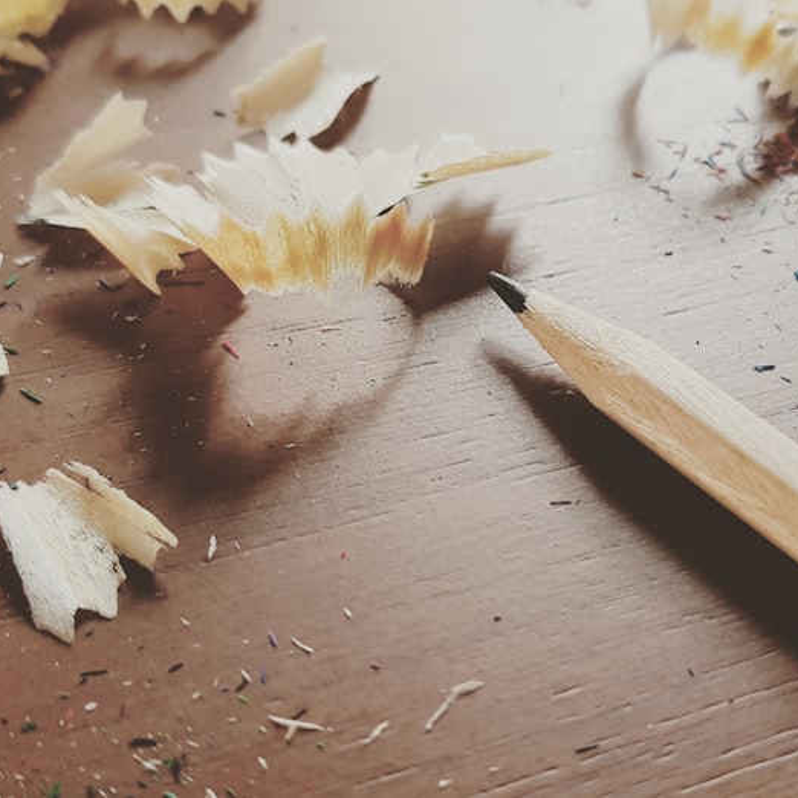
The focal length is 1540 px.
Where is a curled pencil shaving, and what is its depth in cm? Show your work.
Position in the image: (254, 207)
Opposite edges: (34, 197), (538, 156)
Apparent span = sqrt((538 - 34)^2 + (197 - 156)^2) = 506 px
Physical span: about 3.9 cm
Distance = focal length * physical span / apparent span = 1540 * 3.9 / 506 = 11.9 cm
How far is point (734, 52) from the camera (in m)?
0.136
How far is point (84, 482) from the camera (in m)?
0.108
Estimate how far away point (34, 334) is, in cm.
11.7
